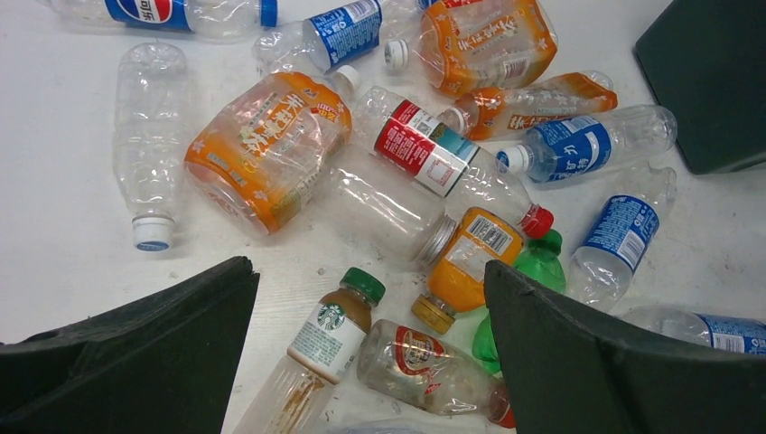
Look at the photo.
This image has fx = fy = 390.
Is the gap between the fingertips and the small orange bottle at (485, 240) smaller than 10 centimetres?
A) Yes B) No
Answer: B
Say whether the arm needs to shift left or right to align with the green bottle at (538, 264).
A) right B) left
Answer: A
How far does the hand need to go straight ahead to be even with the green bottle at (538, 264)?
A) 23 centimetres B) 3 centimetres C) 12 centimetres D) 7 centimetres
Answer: C
